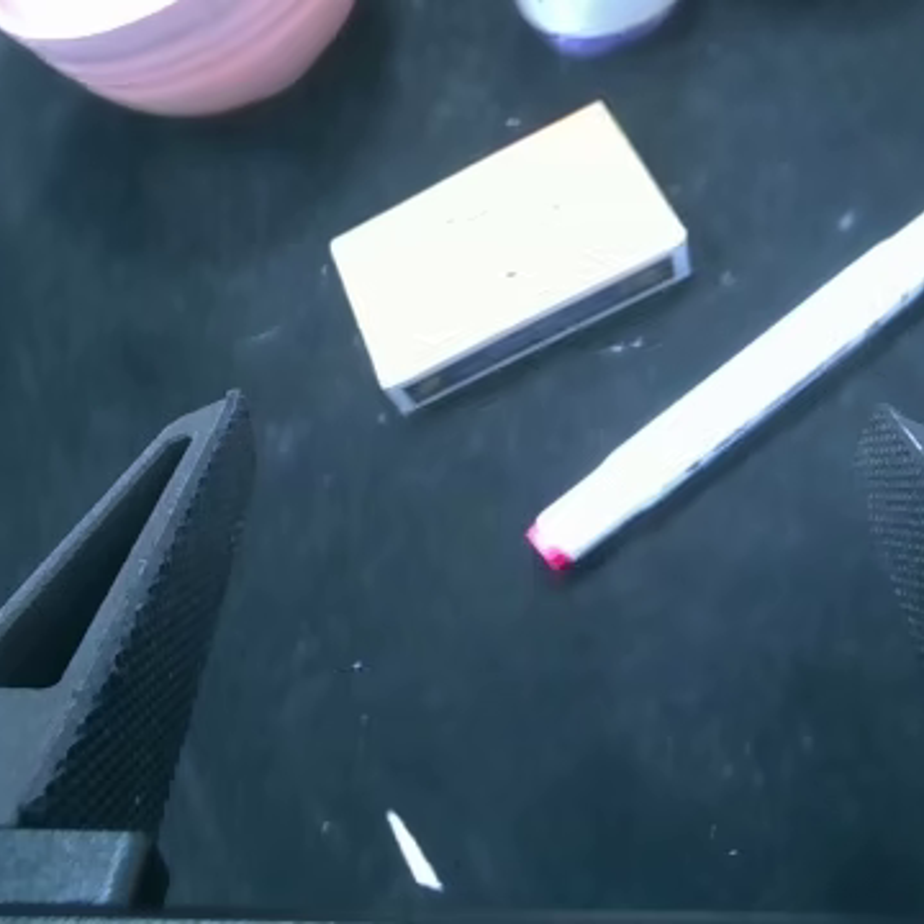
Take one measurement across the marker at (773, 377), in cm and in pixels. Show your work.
Real size ≈ 1.6 cm
Edges: (749, 346), (789, 397)
Size in pixels = √((789 - 749)² + (397 - 346)²) = 65 px
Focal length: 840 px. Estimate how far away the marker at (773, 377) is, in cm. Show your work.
Depth = focal length × real size / size in pixels = 840 × 1.6 / 65 = 20.7 cm
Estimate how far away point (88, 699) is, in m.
0.08
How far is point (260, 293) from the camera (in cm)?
29.1
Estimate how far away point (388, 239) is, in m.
0.26
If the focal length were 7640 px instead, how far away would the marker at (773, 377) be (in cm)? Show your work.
Depth = focal length × real size / size in pixels = 7640 × 1.6 / 65 = 188.1 cm
